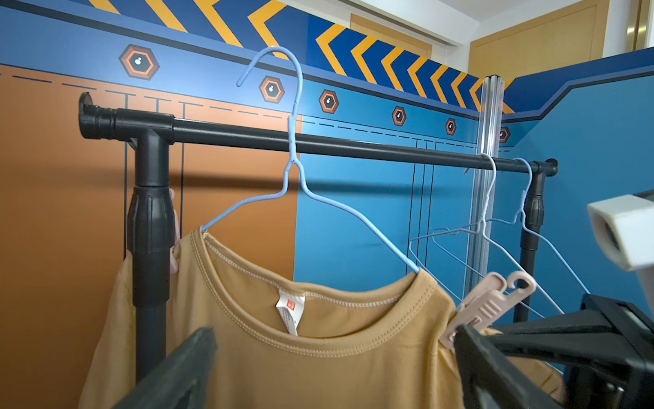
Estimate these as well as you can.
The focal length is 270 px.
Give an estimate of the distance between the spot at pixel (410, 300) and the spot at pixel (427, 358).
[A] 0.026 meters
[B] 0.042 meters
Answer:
B
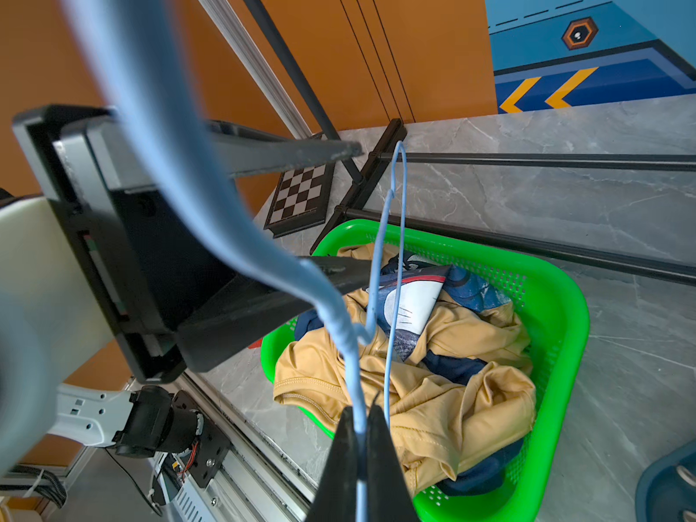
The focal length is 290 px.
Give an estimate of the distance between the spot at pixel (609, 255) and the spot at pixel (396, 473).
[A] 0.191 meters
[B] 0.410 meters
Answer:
B
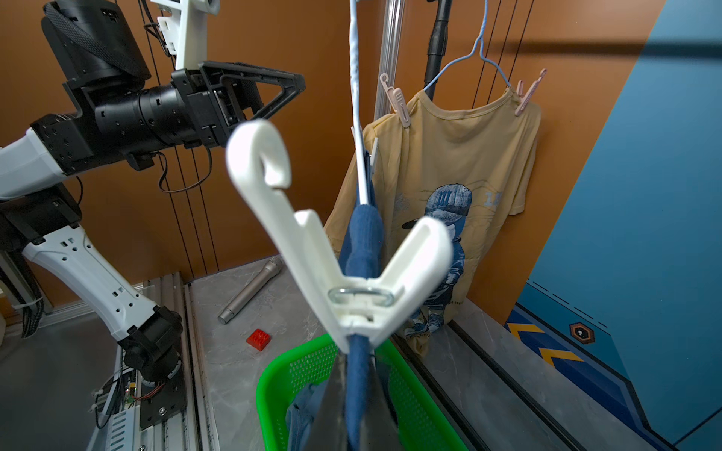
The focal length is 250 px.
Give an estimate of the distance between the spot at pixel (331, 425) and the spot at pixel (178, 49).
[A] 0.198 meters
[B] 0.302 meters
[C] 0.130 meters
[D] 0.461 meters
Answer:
B
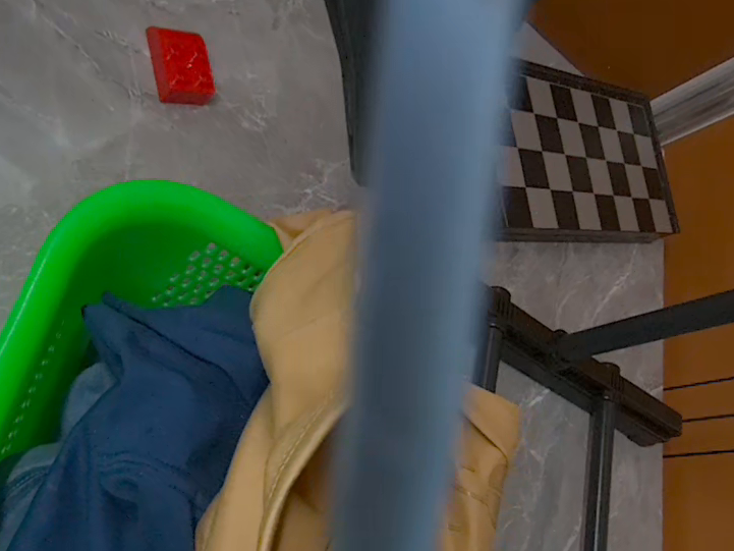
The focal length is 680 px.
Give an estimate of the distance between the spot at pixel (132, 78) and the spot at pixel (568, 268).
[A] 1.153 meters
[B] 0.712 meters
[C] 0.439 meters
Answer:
C
